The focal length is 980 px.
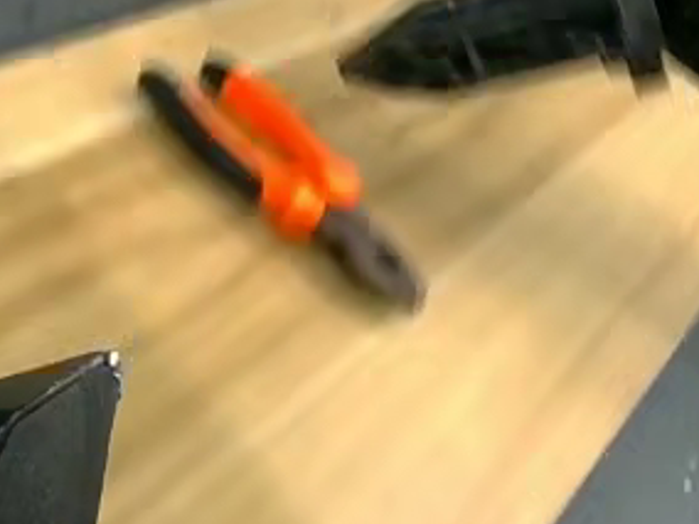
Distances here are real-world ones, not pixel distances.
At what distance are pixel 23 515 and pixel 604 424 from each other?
32.8 centimetres

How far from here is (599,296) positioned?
0.431 meters

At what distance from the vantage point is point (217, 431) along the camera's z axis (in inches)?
12.22

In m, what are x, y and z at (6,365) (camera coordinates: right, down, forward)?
(-0.107, 0.032, 0.301)

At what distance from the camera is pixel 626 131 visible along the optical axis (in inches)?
21.50

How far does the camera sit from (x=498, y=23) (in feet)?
1.039

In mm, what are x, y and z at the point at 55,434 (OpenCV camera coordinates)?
(-27, 16, 87)

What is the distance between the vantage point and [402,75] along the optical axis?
0.354 meters

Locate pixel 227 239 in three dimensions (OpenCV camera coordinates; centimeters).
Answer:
(-4.7, -0.8, 37.3)

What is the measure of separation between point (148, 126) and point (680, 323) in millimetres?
250

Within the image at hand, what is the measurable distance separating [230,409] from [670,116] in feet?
1.222

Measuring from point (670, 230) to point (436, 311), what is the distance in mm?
170

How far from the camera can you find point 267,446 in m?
0.313

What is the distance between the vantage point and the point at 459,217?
43.2 cm

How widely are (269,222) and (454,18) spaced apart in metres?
0.111

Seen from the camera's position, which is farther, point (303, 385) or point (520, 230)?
point (520, 230)

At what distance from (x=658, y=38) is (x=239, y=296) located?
166 mm

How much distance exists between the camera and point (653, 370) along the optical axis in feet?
1.347

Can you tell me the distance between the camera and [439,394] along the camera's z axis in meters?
0.355

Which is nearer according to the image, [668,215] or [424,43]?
[424,43]
